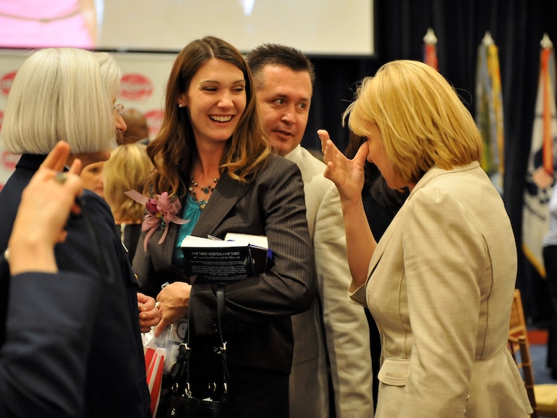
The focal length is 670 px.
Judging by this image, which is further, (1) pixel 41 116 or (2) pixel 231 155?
(2) pixel 231 155

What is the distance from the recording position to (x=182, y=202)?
6.89 ft

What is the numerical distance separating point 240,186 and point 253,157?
13 cm

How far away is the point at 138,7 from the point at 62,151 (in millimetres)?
4451

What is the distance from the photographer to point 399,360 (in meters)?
1.59

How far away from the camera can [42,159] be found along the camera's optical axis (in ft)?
4.52

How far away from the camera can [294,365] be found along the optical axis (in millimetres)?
2169

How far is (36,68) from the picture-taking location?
4.53 feet

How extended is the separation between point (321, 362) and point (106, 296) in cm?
115

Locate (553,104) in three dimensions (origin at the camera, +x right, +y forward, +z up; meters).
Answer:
(2.62, 6.40, 0.99)

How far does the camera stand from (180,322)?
6.40 ft

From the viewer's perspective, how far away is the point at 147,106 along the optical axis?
511 cm

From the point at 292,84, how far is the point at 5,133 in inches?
51.3

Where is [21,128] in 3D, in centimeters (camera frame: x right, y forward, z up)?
(-53, 137, 17)

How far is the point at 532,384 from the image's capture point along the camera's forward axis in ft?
9.84

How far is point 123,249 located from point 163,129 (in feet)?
2.90

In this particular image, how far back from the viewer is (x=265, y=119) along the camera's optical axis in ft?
8.14

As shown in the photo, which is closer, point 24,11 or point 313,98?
point 24,11

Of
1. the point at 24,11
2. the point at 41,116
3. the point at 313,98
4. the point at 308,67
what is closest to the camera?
the point at 41,116

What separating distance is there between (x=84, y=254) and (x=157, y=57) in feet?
13.9

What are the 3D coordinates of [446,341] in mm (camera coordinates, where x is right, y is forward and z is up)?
(358, 1431, -283)

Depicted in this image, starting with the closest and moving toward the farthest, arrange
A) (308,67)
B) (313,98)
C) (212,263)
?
(212,263), (308,67), (313,98)
